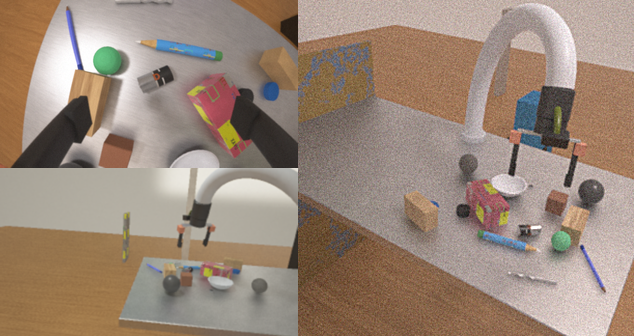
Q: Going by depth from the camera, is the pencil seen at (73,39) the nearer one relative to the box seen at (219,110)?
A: No.
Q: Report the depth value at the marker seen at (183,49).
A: Around 22.5 centimeters.
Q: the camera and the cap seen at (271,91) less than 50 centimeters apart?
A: Yes.
